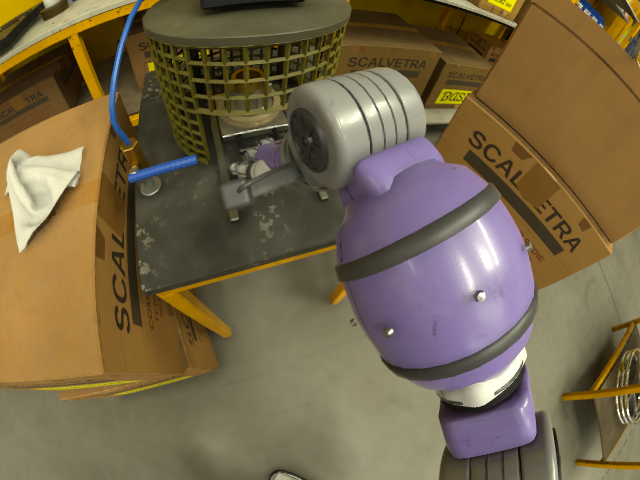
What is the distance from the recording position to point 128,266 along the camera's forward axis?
39.1cm

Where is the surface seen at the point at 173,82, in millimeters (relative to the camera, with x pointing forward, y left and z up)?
(281, 177, 191)

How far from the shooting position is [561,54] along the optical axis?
31.2cm

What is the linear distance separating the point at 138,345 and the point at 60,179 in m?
0.27

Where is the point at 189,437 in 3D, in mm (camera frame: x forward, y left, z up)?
(709, 421, -637)

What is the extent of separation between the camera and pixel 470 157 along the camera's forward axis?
0.61 meters

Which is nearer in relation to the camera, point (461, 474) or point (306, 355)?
point (461, 474)

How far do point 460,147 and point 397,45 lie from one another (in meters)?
0.61

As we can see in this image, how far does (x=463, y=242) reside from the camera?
0.377 feet

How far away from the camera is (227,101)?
29.5 cm

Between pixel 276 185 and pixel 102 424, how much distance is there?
43.03 inches

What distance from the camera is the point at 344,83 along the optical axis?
141mm

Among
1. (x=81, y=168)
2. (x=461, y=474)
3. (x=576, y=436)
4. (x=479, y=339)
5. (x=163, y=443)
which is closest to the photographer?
(x=479, y=339)

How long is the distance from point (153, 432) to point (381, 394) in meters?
0.79

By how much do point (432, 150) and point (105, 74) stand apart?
5.847 ft

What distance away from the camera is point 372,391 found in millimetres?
866

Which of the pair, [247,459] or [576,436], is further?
[576,436]

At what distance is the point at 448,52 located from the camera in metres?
1.09

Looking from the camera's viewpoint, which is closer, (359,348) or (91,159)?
(91,159)

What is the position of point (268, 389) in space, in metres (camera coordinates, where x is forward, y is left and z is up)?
(0.825, 0.164, -0.478)

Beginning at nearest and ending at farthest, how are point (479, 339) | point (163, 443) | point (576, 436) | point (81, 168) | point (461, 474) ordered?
point (479, 339) → point (461, 474) → point (81, 168) → point (163, 443) → point (576, 436)

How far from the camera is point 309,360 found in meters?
0.89

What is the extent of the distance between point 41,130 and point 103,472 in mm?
1082
